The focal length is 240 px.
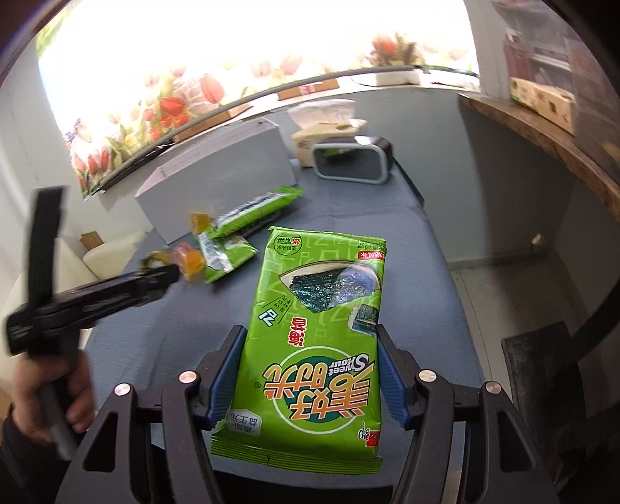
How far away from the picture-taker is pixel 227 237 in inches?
12.98

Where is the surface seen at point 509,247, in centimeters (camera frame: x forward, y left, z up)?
(75.4, -88.8, 9.1)

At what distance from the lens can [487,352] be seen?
626 millimetres

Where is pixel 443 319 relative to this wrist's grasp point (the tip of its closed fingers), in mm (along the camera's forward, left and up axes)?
(56, -123, -10)

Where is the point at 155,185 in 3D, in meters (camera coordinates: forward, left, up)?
(0.338, 0.261, 0.143)

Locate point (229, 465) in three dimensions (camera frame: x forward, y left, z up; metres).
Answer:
(0.142, 0.064, -0.165)

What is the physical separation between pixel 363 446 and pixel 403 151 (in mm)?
693

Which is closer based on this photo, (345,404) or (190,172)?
(345,404)

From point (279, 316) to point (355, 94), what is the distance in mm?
616

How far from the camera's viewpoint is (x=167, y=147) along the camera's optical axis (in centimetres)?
64.7

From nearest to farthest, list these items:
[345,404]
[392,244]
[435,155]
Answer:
[345,404] < [392,244] < [435,155]

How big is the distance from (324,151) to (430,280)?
10.91 inches

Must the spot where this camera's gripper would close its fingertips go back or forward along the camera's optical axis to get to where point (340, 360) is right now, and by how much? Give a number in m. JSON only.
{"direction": "back", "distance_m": 0.031}

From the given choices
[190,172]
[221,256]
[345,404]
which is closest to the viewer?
[345,404]

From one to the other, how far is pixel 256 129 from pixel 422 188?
20.33 inches

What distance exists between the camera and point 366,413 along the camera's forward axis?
0.083 m

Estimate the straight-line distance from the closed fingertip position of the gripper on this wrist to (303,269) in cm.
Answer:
3.6

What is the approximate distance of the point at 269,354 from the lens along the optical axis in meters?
0.102

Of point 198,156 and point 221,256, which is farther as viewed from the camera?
point 198,156

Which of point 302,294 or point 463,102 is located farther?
point 463,102

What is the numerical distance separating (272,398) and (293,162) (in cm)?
52.6

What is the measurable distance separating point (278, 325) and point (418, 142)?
667 mm

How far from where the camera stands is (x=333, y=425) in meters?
0.081

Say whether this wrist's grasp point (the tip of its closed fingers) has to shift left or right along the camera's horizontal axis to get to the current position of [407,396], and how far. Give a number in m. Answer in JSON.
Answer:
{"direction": "right", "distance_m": 0.033}

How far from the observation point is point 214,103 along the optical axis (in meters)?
0.502

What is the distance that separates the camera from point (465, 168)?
57.3cm

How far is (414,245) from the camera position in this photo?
0.252m
